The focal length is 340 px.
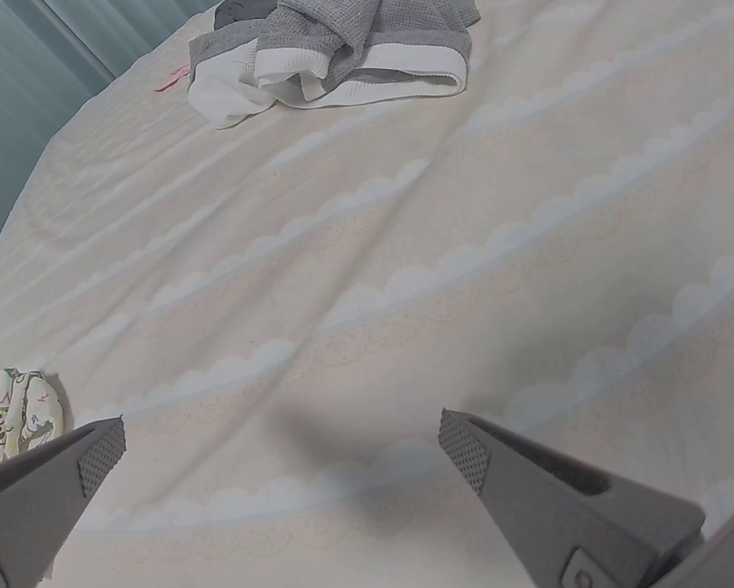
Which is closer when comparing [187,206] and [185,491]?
[185,491]

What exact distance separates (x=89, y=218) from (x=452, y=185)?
0.448 metres

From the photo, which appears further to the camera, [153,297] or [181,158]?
[181,158]

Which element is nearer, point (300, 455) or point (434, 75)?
point (300, 455)

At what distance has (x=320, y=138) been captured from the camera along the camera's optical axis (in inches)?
9.76

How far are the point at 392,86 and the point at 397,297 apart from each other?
17.9 cm

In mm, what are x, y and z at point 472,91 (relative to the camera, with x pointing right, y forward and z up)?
(83, 222, 142)

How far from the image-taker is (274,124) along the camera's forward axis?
0.935 ft

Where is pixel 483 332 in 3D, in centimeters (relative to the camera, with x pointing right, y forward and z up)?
(5.2, 15.3, -1.8)

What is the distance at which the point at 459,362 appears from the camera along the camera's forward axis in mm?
150

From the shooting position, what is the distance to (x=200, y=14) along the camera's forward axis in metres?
0.767

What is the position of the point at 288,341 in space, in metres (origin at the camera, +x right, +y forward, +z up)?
(-0.041, 0.177, -0.026)

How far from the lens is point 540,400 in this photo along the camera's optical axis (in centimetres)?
13.4

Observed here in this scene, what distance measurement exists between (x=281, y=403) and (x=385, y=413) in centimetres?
5.1

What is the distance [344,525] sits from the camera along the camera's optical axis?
13.0 cm

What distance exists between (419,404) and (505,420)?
3.6cm

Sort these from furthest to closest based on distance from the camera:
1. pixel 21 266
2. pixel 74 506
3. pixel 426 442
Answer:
pixel 21 266 → pixel 426 442 → pixel 74 506

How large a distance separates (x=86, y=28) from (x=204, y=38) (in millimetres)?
1193

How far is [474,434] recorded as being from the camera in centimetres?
8.9

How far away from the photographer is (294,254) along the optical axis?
20.4 cm

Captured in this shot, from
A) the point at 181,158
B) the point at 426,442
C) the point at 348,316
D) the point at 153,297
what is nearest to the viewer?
the point at 426,442

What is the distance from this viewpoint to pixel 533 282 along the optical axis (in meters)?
0.157

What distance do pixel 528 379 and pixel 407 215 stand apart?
0.345 ft
